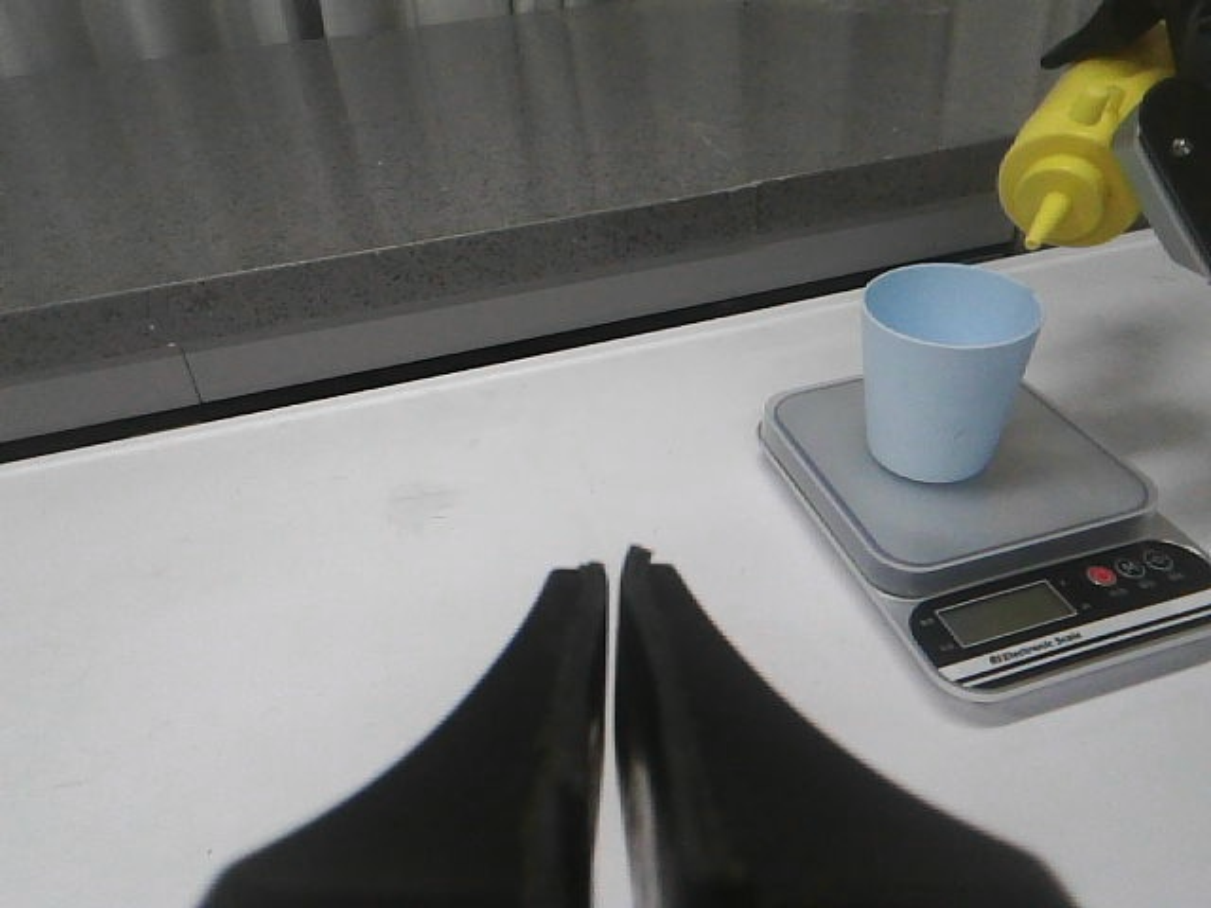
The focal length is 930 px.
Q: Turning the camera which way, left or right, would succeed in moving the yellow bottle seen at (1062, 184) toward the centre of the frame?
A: right
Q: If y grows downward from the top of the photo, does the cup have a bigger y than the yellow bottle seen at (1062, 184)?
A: yes
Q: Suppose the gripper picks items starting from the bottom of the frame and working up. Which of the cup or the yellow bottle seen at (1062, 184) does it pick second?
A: the yellow bottle
